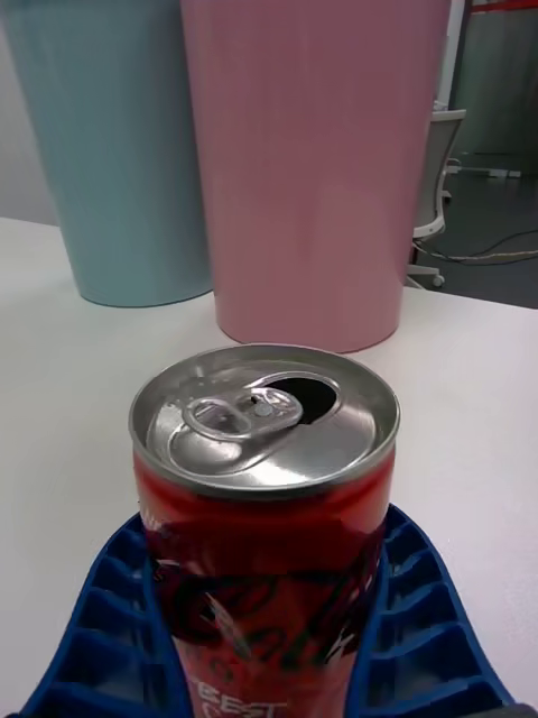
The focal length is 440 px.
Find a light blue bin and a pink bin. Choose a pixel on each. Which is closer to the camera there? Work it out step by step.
Light blue bin: pixel (109, 108), depth ≈ 30.5 cm
Pink bin: pixel (311, 150), depth ≈ 23.8 cm
Depths: 23.8 < 30.5
Closer to the camera: pink bin
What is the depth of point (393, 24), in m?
0.21
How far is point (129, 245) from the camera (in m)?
0.36
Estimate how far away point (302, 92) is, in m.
0.22
